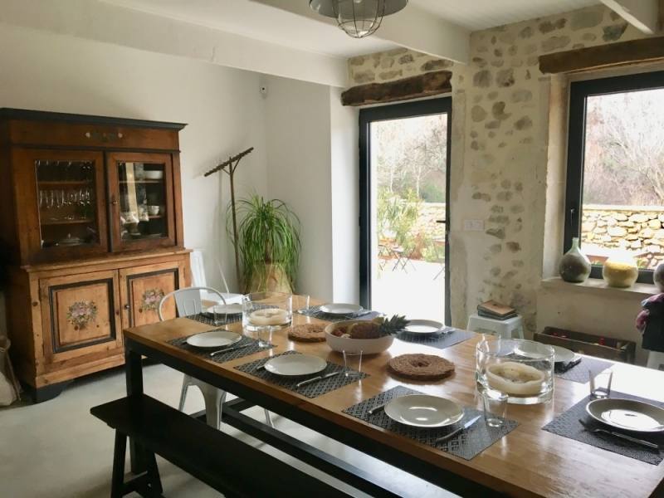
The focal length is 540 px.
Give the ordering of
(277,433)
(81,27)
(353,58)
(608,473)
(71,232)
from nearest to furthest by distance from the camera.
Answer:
(608,473) → (277,433) → (81,27) → (71,232) → (353,58)

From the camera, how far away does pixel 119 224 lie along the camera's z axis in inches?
158

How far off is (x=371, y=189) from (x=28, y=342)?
10.2ft

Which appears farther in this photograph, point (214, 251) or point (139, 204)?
point (214, 251)

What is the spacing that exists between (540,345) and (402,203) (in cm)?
305

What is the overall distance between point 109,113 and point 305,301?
2.44 metres

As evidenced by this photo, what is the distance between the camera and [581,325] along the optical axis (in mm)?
3723

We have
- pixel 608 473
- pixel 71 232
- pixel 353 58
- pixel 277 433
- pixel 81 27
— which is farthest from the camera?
pixel 353 58

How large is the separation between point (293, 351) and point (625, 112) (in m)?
2.88

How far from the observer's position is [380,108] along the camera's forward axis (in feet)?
16.1

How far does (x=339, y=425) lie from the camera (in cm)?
166

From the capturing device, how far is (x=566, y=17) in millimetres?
3547

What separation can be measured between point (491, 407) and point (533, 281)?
2.47 metres

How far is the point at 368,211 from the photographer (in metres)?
5.18

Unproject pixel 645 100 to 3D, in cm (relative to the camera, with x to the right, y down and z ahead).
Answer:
(205, -98, 352)

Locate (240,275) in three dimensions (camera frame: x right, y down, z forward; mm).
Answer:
(-896, 255, 5254)

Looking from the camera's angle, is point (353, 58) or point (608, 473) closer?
point (608, 473)

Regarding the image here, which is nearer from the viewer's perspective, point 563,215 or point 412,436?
point 412,436

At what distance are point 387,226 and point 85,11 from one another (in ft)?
9.77

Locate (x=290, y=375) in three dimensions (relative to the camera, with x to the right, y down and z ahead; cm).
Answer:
(-15, 45, 193)

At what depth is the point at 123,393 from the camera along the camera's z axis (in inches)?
149

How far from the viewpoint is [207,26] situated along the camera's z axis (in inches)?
147

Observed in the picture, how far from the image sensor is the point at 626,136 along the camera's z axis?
3.62 m
